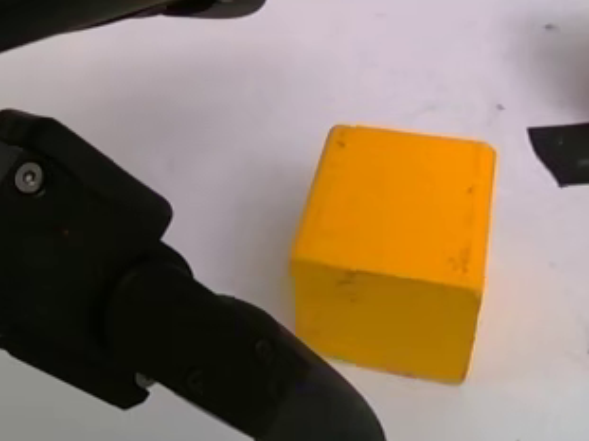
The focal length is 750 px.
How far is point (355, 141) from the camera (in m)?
0.215
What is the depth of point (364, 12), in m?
0.330
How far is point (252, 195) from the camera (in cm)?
27.0
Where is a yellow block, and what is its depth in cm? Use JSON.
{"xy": [389, 262], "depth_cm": 18.6}
